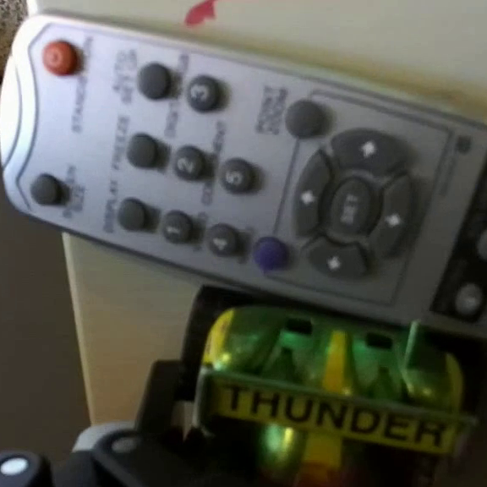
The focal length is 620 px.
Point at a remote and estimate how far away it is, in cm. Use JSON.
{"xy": [263, 172], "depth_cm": 12.2}
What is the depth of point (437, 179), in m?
0.116
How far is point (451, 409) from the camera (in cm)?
12.5
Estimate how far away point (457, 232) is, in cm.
11.9
